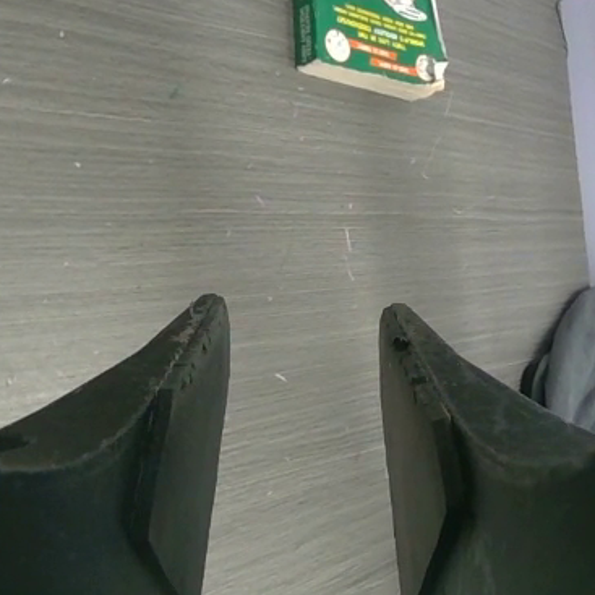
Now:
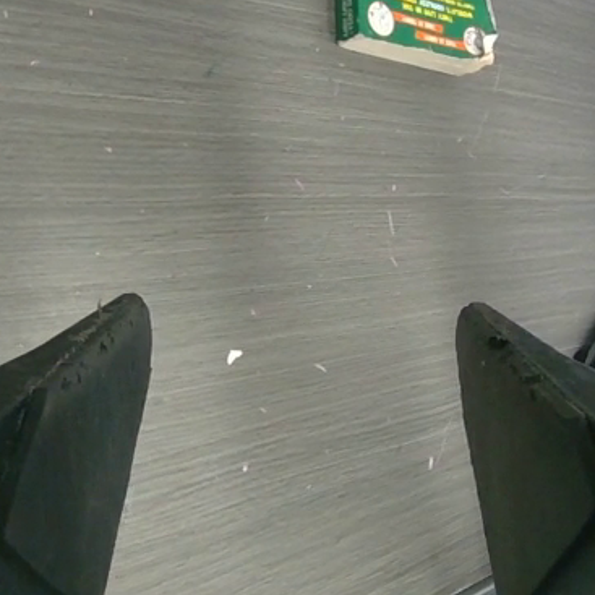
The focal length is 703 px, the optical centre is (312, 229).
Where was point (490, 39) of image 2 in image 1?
[441, 67]
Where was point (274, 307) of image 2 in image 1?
[236, 318]
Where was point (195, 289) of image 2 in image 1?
[160, 299]
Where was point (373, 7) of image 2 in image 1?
[330, 34]
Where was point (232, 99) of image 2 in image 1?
[196, 119]
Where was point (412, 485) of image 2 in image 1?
[370, 493]
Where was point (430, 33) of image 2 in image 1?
[384, 60]
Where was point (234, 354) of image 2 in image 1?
hidden
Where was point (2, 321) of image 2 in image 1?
out of view
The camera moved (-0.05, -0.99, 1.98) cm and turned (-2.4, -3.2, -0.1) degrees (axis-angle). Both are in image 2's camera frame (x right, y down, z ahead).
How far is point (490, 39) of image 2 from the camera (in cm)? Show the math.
Same point in image 1: (441, 67)
Lens distortion: small
Without the rotation = (441, 67) rotated by (2.4, 3.2, 0.1) degrees = (484, 34)
Parallax in x = 484 − 490 = -6 px, too small to triangulate
Depth ≈ 51.9 cm
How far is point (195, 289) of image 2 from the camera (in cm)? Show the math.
Same point in image 1: (160, 299)
Lens distortion: small
Without the rotation = (160, 299) rotated by (2.4, 3.2, 0.1) degrees = (201, 269)
Parallax in y = 269 − 289 = -20 px
Pixels from centre = 269 − 229 = 40 px
Depth = (focal length × move down − pixels from centre × move ahead) / parallax = (703 × (-0.99) − 40 × 1.98) / (-20) = (-695.97 − 79.2) / (-20) = -775.17 / (-20) = 38.8 cm
